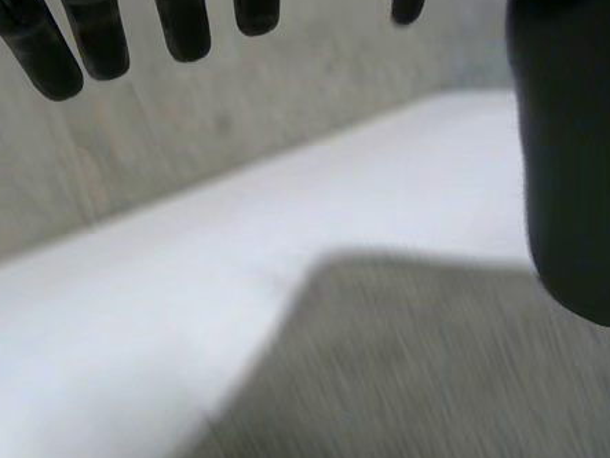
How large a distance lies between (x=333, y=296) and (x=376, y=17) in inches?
23.19

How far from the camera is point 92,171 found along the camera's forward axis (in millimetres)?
654

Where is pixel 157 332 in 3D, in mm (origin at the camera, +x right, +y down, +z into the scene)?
(-118, 83, 427)

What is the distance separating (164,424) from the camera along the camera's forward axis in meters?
0.33

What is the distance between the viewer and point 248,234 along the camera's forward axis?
570 mm

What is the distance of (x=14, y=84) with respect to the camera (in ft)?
1.92

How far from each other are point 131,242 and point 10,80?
22.9 cm

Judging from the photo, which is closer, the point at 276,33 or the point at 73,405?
the point at 73,405

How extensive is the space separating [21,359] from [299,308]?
226mm

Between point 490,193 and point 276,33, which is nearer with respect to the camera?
point 490,193

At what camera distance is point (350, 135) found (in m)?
0.84

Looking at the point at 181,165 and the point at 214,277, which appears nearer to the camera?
the point at 214,277

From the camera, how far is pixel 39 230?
0.63 m

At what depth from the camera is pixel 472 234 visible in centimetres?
49.9

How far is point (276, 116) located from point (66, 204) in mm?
322

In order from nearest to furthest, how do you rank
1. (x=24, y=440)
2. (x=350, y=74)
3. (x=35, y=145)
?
(x=24, y=440)
(x=35, y=145)
(x=350, y=74)

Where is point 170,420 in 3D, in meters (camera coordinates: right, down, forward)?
(-0.085, 0.120, 0.335)

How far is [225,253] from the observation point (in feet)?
1.76

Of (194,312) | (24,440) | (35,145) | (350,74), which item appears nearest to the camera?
(24,440)

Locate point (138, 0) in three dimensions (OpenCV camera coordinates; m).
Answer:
(-0.206, -0.283, 0.646)

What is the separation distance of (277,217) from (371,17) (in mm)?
443

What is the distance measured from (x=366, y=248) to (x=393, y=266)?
0.04 meters

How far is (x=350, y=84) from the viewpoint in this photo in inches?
34.02
